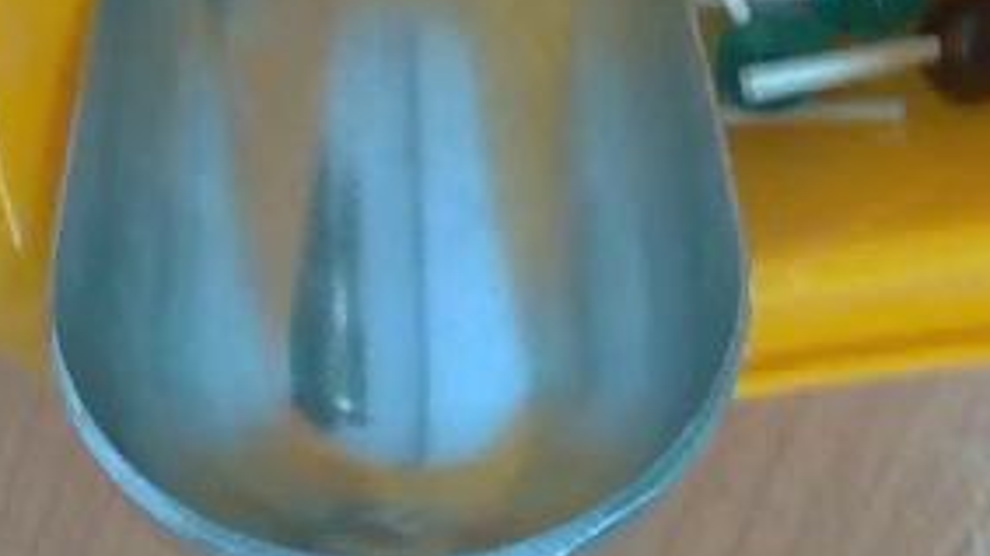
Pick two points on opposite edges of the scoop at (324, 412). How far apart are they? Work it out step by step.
Real size ≈ 5.0 cm
Edges: (99, 457), (741, 331)
Size in pixels = √((741 − 99)² + (457 − 331)²) = 654 px
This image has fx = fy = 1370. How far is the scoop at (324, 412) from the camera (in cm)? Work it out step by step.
Depth = focal length × real size ÷ size in pixels = 1370 × 5.0 ÷ 654 = 10.5 cm
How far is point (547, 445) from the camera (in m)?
0.105
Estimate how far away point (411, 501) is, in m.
0.103
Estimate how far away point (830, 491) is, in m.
0.193
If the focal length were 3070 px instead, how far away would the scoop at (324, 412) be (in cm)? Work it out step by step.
Depth = focal length × real size ÷ size in pixels = 3070 × 5.0 ÷ 654 = 23.5 cm
